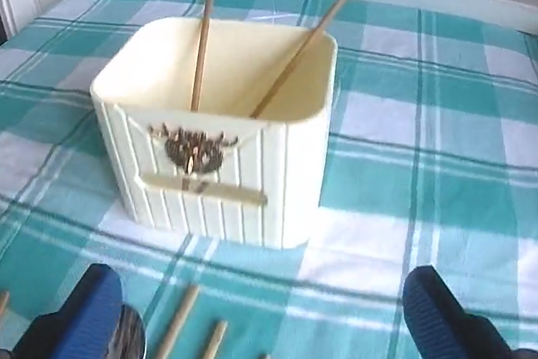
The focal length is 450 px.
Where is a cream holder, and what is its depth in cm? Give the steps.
Location: (224, 138)
Endpoints: (97, 113), (327, 142)
Apparent size = sqrt((327 - 97)^2 + (142 - 113)^2) = 232 px
Real size: about 15.2 cm
Distance = focal length * real size / apparent size = 450 * 15.2 / 232 = 29.5 cm
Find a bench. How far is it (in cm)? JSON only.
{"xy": [451, 109], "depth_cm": 47.2}
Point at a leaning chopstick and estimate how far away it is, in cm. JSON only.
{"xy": [300, 53], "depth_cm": 34.7}
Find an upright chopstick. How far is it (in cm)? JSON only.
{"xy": [204, 36], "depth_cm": 36.2}
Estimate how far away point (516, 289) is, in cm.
30.1
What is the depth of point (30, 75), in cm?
53.9
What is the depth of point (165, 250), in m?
0.341
